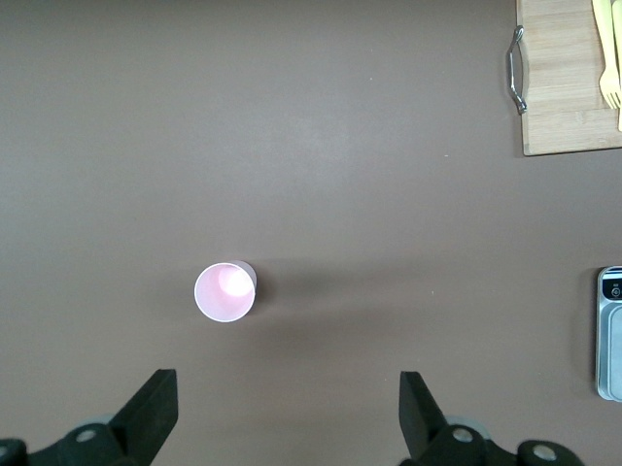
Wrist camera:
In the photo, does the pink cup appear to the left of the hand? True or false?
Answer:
True
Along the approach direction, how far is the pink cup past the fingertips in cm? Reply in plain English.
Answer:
38.0 cm from the fingertips.
